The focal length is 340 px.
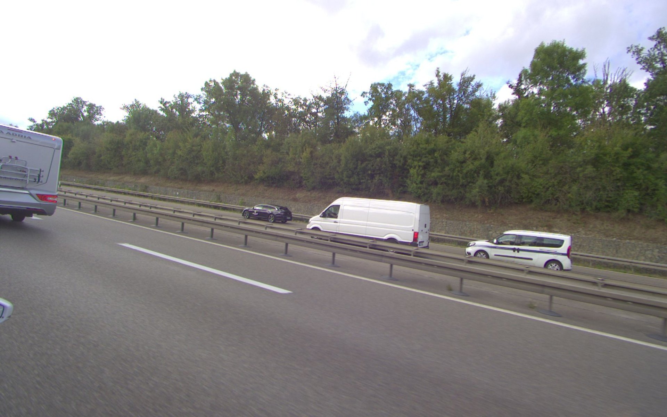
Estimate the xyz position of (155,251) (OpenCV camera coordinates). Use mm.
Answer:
(-4795, 851, 9162)

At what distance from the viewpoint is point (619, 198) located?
75.9ft

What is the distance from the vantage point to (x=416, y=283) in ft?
32.2

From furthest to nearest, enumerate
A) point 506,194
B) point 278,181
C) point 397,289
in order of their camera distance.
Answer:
point 278,181 > point 506,194 > point 397,289

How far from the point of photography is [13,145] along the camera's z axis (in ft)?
28.5

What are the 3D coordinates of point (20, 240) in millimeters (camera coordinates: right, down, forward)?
(-7312, 518, 7972)

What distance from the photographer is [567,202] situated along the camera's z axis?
78.0 feet

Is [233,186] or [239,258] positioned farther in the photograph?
[233,186]

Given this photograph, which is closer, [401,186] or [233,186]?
[401,186]

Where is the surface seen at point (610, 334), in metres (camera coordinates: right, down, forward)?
(5.40, 2.19, 6.72)

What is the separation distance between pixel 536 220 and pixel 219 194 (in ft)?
105

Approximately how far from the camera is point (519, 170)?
26197 millimetres

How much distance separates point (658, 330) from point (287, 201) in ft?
99.4

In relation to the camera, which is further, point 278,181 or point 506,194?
point 278,181

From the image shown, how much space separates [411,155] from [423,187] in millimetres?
3448

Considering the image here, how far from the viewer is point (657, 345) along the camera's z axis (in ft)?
20.6

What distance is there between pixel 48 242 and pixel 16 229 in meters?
2.07

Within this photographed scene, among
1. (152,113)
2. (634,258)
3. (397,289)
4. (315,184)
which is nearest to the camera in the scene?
(397,289)

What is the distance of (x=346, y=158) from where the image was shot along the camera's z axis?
33369 millimetres

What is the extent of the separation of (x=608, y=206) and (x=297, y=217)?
2266 centimetres

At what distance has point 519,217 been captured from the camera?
25144 mm

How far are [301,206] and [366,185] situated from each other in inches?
265

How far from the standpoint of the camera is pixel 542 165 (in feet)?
86.9
